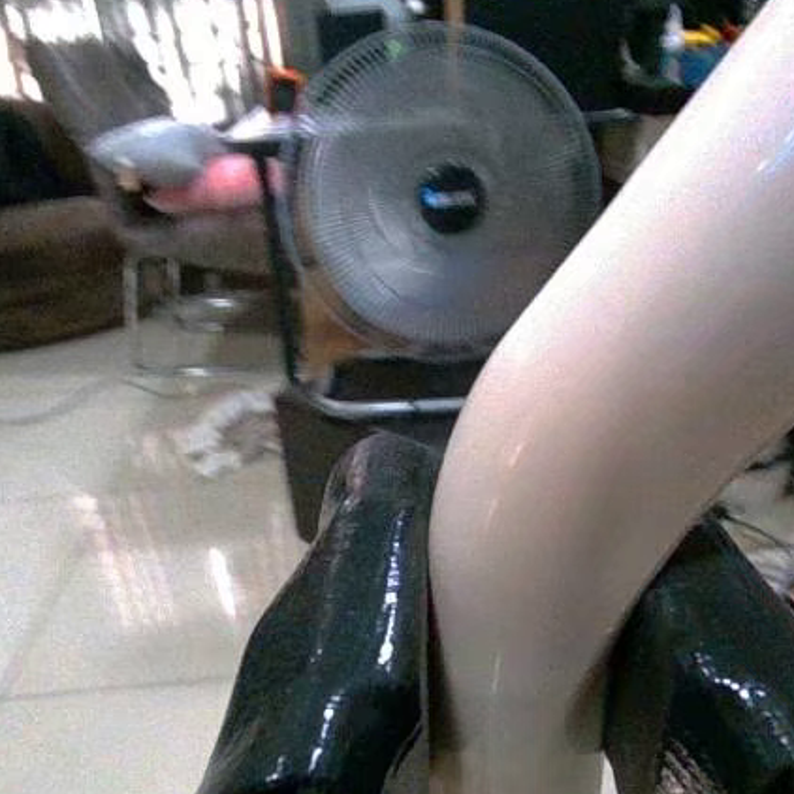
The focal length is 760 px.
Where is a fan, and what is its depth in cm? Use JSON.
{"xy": [446, 189], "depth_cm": 97.9}
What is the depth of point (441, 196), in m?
0.973
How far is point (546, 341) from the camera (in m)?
0.063
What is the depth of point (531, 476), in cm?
6.1
